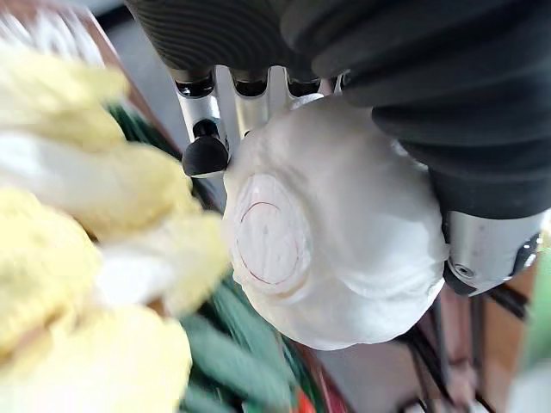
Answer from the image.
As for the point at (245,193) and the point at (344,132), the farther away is the point at (245,193).
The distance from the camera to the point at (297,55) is 8 cm.
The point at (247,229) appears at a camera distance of 11 cm.
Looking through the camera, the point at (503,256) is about 8 cm away.
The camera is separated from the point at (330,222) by 8 cm.
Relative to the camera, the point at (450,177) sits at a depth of 7 cm.
